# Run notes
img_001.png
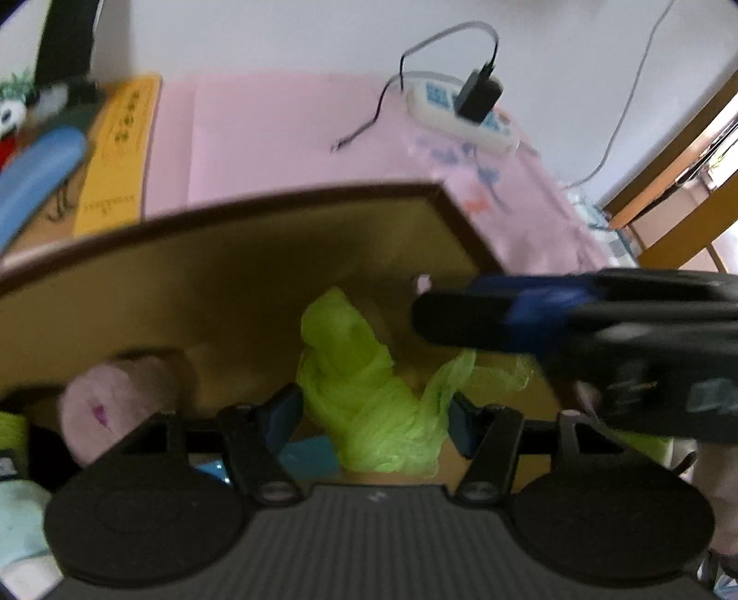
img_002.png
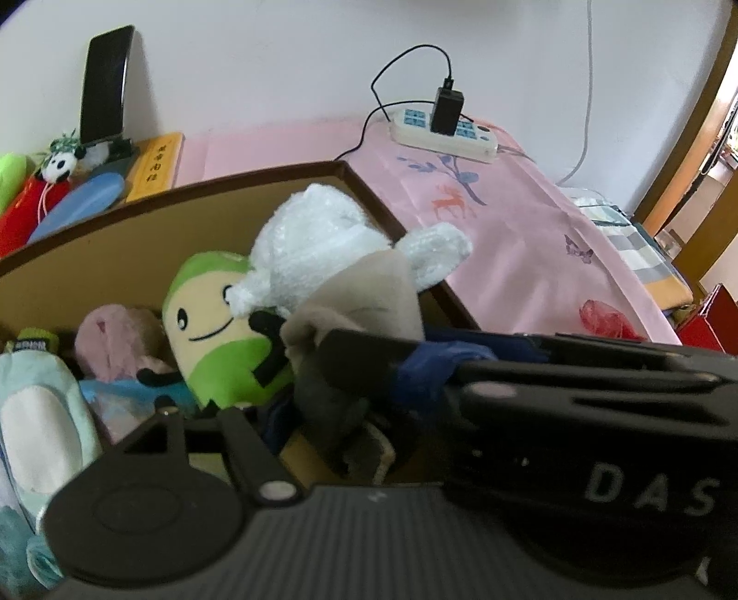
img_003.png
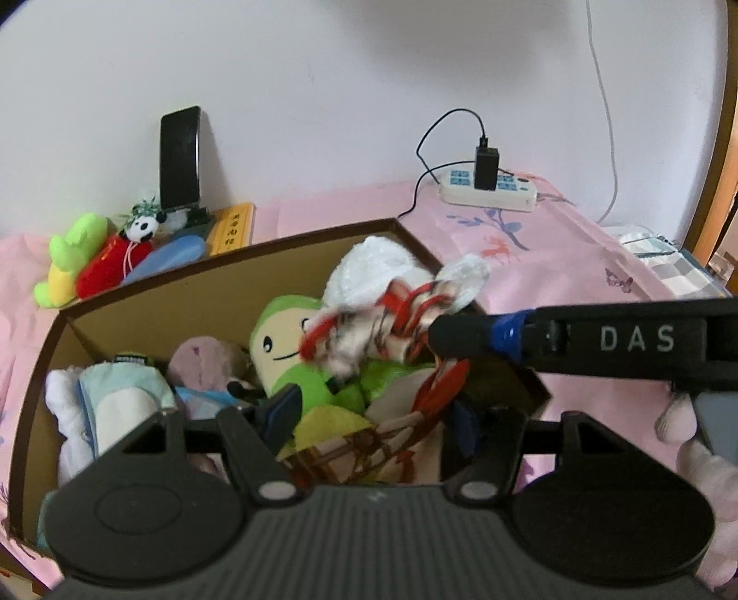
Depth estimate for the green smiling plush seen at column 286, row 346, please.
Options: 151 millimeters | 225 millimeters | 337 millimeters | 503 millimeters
225 millimeters

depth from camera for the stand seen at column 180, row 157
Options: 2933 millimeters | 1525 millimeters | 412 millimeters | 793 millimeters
412 millimeters

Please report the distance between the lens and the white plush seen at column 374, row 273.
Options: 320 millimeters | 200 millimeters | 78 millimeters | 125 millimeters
200 millimeters

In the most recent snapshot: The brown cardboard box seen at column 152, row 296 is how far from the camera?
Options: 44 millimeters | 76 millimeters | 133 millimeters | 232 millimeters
232 millimeters

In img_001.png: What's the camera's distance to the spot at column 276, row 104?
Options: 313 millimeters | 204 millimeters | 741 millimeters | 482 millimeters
313 millimeters

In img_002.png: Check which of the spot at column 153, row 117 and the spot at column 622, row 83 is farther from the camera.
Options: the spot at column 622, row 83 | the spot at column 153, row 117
the spot at column 622, row 83

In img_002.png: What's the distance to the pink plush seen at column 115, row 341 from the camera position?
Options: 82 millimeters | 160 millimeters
160 millimeters

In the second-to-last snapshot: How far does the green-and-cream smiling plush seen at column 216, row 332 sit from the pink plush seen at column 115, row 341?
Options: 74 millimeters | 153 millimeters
74 millimeters

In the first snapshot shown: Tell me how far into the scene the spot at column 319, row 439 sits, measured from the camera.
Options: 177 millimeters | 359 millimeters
177 millimeters

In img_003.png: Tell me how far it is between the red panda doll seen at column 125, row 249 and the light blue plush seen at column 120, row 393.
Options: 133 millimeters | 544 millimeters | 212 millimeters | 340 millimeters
340 millimeters

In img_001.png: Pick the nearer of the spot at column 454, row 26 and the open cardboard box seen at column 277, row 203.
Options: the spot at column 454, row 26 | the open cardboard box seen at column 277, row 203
the open cardboard box seen at column 277, row 203

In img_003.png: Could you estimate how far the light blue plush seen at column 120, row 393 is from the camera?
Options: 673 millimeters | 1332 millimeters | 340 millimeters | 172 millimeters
172 millimeters

